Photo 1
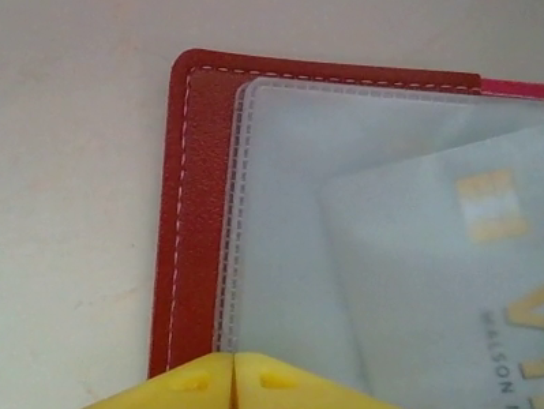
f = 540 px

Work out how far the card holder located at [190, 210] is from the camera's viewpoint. 3.8 inches
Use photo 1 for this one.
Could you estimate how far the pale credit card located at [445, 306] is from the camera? 3.7 inches
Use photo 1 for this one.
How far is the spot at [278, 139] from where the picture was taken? 3.8 inches
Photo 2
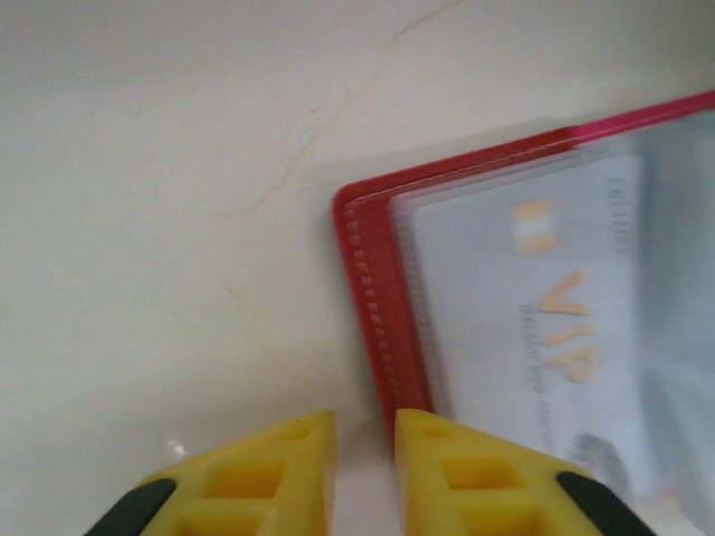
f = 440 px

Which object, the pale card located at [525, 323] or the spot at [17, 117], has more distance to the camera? The pale card located at [525, 323]
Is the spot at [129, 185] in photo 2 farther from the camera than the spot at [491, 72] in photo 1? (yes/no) No
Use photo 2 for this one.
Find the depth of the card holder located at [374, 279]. 3.9 inches
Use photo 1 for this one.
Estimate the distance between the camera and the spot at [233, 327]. 3.8 inches
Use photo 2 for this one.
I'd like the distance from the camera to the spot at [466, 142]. 3.9 inches
